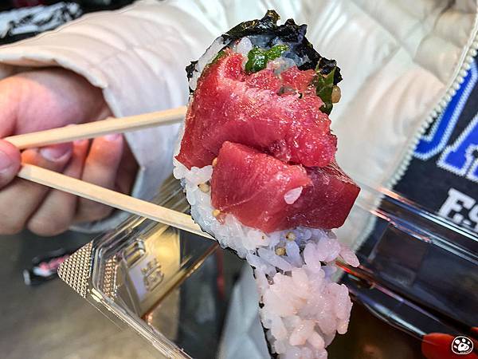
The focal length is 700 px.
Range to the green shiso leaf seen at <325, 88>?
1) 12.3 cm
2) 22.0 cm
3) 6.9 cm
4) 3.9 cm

2

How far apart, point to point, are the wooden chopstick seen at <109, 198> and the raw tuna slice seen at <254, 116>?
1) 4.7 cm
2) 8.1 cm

2

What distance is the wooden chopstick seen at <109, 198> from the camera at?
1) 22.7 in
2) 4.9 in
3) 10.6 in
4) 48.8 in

3

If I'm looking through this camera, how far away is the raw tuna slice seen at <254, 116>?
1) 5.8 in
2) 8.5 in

2

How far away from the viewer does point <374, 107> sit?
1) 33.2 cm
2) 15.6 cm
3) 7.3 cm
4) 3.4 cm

1

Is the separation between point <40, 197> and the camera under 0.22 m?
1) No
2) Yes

1

